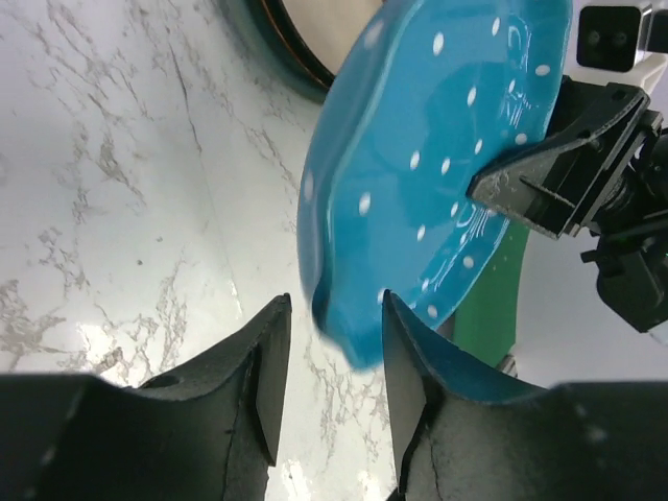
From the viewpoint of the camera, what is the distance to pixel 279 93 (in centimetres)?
40.4

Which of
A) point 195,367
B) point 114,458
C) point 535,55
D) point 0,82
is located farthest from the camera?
point 0,82

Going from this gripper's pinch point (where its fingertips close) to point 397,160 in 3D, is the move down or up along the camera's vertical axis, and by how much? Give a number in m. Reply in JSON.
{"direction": "up", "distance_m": 0.060}

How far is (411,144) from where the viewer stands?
0.611 feet

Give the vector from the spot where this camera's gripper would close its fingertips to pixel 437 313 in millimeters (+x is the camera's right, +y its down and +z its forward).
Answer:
(59, 18, 90)

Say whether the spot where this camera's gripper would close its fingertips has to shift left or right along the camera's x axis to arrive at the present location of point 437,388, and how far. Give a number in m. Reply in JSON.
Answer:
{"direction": "right", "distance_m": 0.018}

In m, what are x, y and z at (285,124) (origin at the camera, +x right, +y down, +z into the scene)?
(-0.054, -0.127, 0.407)

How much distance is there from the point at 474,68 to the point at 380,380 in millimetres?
392

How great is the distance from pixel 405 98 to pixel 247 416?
139mm

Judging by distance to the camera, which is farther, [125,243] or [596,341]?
[596,341]

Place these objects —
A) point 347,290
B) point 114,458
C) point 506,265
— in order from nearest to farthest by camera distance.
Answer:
point 114,458
point 347,290
point 506,265

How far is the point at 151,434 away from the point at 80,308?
262 millimetres

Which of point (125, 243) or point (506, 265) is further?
point (506, 265)

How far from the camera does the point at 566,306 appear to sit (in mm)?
753

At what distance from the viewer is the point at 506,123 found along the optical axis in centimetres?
22.9

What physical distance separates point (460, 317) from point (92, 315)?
464mm

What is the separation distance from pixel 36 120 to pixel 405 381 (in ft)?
0.922

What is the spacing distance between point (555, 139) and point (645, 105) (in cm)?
5.6

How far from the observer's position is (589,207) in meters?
0.260

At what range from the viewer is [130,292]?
28.7cm

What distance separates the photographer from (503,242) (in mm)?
688

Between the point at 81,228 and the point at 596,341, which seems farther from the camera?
the point at 596,341

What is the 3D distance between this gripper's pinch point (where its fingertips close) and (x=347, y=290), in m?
0.034

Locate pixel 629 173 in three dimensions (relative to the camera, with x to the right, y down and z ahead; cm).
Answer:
(21.2, -5.7, 29.6)

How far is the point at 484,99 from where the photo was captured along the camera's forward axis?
0.208 meters

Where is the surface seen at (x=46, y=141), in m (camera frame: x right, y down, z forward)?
(-0.185, -0.069, 0.254)

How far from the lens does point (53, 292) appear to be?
0.252 m
